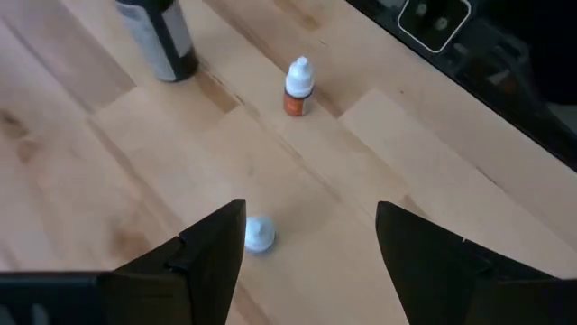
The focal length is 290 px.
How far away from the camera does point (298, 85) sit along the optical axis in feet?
0.581

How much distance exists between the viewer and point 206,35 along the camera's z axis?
233 millimetres

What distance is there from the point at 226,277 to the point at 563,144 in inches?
9.85

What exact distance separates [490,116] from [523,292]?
204 millimetres

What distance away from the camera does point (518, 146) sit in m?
0.204

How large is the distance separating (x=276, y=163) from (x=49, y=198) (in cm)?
14.3

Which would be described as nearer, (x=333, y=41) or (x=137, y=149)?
(x=137, y=149)

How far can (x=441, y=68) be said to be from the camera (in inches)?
8.97

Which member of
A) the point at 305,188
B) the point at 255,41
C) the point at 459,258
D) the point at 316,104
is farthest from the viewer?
the point at 255,41

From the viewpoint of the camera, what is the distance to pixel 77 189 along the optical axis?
0.598 feet

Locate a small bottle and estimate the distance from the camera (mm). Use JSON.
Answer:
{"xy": [260, 234], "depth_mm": 134}

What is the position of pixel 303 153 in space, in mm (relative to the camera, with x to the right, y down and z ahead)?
(9, -8, 197)

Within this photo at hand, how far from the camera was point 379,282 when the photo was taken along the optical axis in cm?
16.8

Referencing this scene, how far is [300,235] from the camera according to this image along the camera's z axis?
0.177 m

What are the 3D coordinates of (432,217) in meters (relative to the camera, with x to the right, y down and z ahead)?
(0.089, 0.033, 0.183)

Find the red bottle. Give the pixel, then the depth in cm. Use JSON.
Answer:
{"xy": [297, 88], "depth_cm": 17.9}

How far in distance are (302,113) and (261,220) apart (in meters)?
0.094

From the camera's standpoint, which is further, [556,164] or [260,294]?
[556,164]

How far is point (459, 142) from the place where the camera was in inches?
8.04
